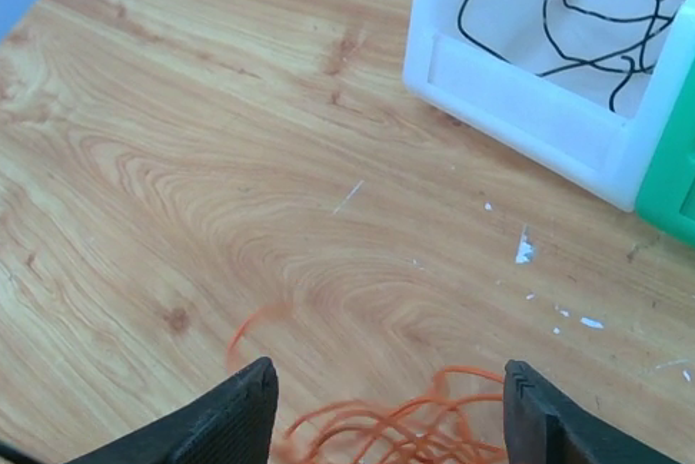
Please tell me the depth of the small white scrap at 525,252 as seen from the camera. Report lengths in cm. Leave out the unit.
25.5
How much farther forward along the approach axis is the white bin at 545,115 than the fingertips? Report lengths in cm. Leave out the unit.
11.9
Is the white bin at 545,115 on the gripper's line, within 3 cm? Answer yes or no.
no
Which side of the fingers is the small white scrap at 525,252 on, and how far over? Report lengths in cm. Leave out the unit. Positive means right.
5.1
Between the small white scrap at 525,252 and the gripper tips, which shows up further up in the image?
the small white scrap at 525,252
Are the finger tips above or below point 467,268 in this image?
below
